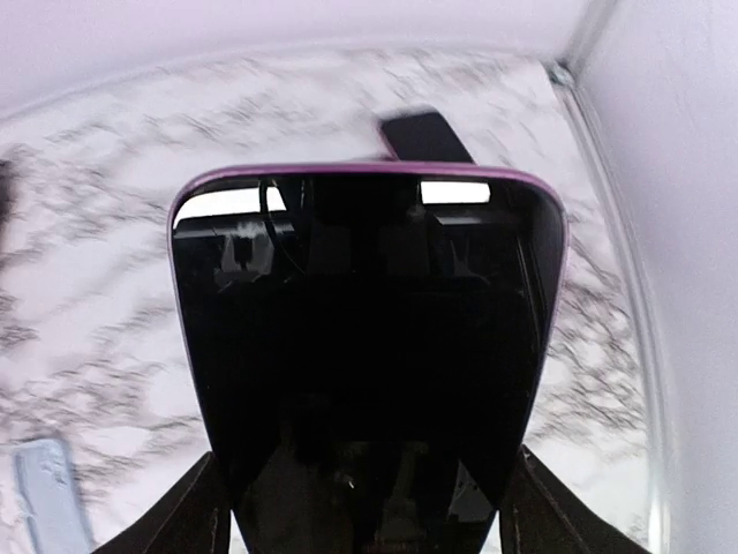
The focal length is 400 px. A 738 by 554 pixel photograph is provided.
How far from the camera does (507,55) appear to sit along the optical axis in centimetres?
41.4

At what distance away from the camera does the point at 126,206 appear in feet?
1.118

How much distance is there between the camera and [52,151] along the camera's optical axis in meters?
0.372

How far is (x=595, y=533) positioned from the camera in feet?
0.174

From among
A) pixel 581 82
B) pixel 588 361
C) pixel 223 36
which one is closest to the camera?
pixel 588 361

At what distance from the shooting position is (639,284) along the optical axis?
1.057 ft

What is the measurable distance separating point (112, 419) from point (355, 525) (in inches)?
11.01

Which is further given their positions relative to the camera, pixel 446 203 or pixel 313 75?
pixel 313 75

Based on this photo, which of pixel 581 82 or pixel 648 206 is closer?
pixel 648 206

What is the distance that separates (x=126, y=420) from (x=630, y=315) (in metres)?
0.444

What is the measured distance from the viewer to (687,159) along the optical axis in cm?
28.1

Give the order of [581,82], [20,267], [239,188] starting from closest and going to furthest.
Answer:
[239,188] < [20,267] < [581,82]

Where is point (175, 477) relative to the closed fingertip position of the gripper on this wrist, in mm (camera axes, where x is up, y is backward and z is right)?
(-105, -164, -143)

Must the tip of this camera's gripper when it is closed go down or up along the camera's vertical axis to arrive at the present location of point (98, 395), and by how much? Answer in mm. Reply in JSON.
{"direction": "down", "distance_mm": 51}

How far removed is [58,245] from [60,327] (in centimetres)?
8.9

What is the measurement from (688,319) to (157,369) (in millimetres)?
480

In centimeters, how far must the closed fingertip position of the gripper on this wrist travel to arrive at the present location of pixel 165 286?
27.8

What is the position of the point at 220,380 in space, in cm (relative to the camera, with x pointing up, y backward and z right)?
(-2.2, -7.9, -2.9)

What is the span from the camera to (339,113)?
1.228ft

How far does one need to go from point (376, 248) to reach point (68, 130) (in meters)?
0.509

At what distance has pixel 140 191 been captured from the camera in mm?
346

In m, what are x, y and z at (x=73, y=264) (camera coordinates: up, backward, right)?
(0.009, -0.319, -0.279)

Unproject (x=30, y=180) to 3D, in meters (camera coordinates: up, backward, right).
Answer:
(0.113, -0.358, -0.399)

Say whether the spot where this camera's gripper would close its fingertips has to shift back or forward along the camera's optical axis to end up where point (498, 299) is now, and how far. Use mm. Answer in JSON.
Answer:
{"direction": "back", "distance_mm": 18}

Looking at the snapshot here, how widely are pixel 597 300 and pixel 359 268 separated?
313mm

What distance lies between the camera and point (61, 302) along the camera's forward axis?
1.005 ft
